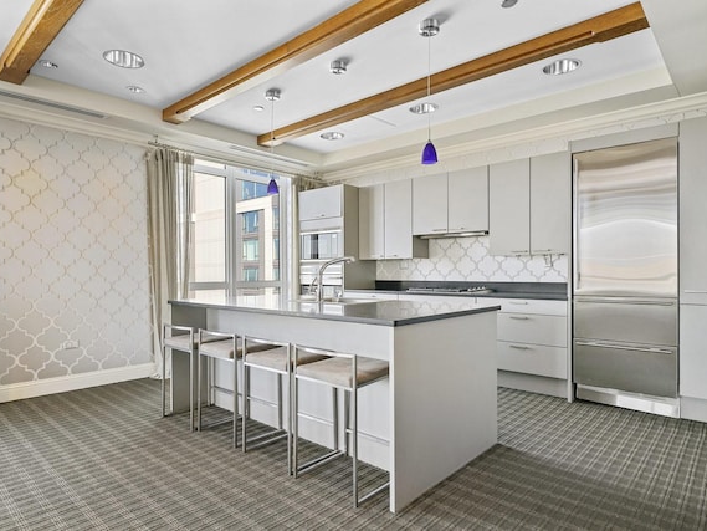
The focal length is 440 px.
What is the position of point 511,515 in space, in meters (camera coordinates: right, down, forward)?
(0.75, 1.19, 2.11)

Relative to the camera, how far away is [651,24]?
2.60 meters

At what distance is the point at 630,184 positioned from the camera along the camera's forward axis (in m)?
3.62

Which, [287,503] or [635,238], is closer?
[287,503]

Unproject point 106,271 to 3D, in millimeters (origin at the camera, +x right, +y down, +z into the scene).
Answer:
(-2568, 64, 4518)

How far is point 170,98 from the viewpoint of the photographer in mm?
4148

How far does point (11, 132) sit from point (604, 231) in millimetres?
5285

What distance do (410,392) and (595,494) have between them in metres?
1.11

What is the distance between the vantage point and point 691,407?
3411 mm

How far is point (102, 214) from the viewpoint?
4.50 meters

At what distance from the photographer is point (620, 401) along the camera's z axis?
3716mm

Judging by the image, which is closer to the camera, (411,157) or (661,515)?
(661,515)

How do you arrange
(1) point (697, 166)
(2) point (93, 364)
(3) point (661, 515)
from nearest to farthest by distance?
(3) point (661, 515), (1) point (697, 166), (2) point (93, 364)

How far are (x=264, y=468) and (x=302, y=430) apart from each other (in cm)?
49

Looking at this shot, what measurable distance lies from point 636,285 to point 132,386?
472cm

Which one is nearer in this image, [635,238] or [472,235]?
[635,238]

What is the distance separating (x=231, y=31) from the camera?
299cm

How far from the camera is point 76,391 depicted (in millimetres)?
4223

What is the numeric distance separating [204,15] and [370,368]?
7.97 feet

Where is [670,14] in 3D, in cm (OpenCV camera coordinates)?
(178, -141, 250)

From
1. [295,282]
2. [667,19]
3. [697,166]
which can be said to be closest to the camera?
[667,19]

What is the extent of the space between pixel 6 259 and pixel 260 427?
2798 millimetres

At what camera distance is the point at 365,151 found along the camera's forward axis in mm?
5683
